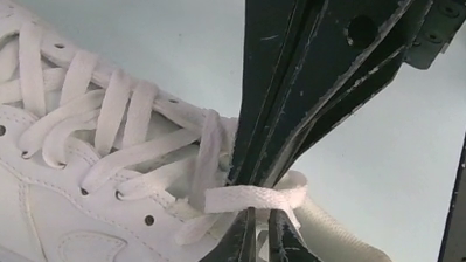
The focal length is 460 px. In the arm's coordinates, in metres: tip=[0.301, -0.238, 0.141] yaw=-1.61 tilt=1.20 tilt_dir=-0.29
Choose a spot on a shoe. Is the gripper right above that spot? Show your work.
Shoe: pixel (53, 164)
Going straight down, the gripper lands at: (138, 246)
Gap right in the image ≈ -0.058 m
Gap up in the image ≈ 0.022 m
Image right, in the arm's axes = (cos(yaw), sin(yaw)) = (cos(-1.61), sin(-1.61)) = (-0.039, -0.999)
Image up, in the arm's axes = (-sin(yaw), cos(yaw)) = (0.999, -0.039)
Move = gap right * image right + gap up * image up = -0.058 * (-0.039, -0.999) + 0.022 * (0.999, -0.039) = (0.024, 0.057) m
Target = tip + move = (0.301, -0.238) + (0.024, 0.057) = (0.325, -0.181) m
Length of the move = sqrt(0.024^2 + 0.057^2) = 0.062 m
Lined up (within 0.02 m)? 0.062 >= 0.02, so no
